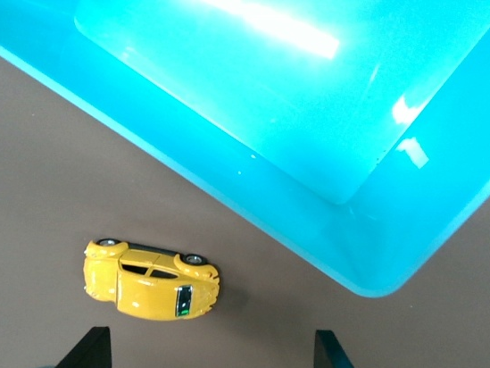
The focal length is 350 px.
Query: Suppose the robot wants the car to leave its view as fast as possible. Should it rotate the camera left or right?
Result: right
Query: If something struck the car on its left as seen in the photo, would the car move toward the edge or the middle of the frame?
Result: the middle
